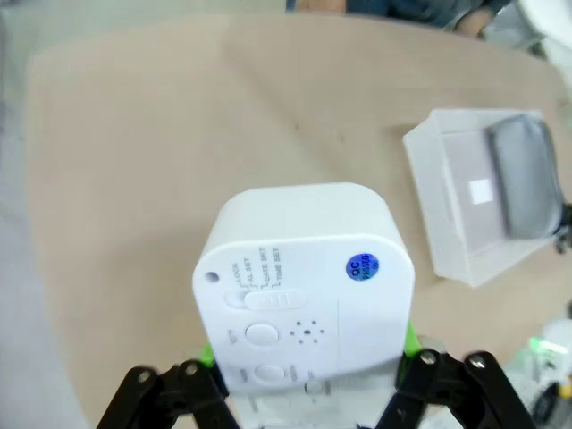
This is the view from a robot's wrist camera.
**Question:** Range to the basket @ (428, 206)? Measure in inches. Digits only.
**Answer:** 15.2

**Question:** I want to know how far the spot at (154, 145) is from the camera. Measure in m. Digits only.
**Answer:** 0.318

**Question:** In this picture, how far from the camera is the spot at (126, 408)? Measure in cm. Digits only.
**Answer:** 8.4

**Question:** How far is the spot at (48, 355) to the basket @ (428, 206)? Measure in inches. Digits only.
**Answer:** 49.9

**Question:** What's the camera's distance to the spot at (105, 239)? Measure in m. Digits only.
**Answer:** 0.297

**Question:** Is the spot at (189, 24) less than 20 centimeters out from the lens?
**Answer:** no

